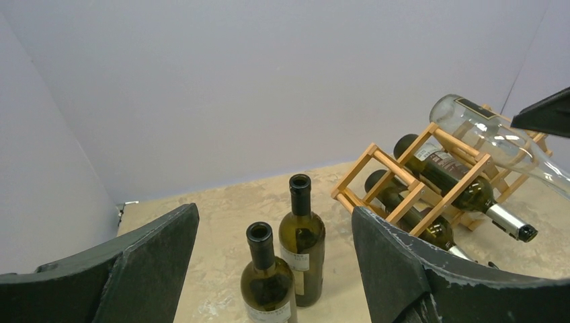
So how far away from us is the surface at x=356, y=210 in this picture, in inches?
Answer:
5.4in
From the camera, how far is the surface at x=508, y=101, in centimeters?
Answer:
89.0cm
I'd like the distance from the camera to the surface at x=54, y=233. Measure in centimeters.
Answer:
53.8cm
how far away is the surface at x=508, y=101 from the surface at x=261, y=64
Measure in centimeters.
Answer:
77.9cm
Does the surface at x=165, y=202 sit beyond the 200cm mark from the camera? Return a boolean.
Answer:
False
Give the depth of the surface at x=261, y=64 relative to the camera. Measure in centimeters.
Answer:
66.0cm
